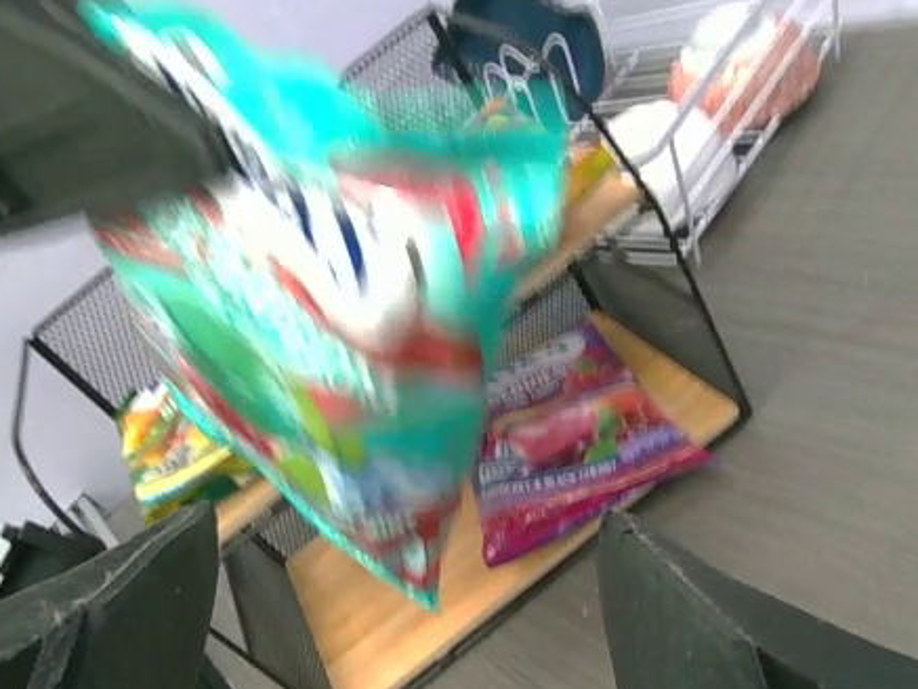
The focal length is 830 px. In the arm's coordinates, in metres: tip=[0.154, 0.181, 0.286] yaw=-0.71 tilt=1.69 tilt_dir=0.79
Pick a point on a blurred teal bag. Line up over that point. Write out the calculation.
Blurred teal bag: pixel (351, 328)
Going straight down, the gripper lands: below the picture
Offset right in the picture ≈ 0.000 m
Offset up in the picture ≈ 0.038 m
Picture right, in the arm's axes = (cos(yaw), sin(yaw)) = (cos(-0.71), sin(-0.71)) = (0.758, -0.652)
Picture up, in the arm's axes = (-sin(yaw), cos(yaw)) = (0.652, 0.758)
Move = offset right × picture right + offset up × picture up = 0.000 × (0.758, -0.652) + 0.038 × (0.652, 0.758) = (0.025, 0.029) m
Goal = tip + move = (0.154, 0.181) + (0.025, 0.029) = (0.179, 0.210) m
Distance to move = √(0.025² + 0.029²) = 0.038 m
Lined up before moving (within 0.02 m)? 0.038 ≥ 0.02, so no
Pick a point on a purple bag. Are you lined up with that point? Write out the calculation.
Purple bag: pixel (582, 444)
Going straight down, the gripper lands: below the picture
Offset right in the picture ≈ -0.023 m
Offset up in the picture ≈ 0.234 m
Picture right, in the arm's axes = (cos(yaw), sin(yaw)) = (cos(-0.71), sin(-0.71)) = (0.758, -0.652)
Picture up, in the arm's axes = (-sin(yaw), cos(yaw)) = (0.652, 0.758)
Move = offset right × picture right + offset up × picture up = -0.023 × (0.758, -0.652) + 0.234 × (0.652, 0.758) = (0.135, 0.192) m
Goal = tip + move = (0.154, 0.181) + (0.135, 0.192) = (0.289, 0.373) m
Distance to move = √(0.135² + 0.192²) = 0.235 m
Lined up (within 0.02 m)? 0.235 ≥ 0.02, so no
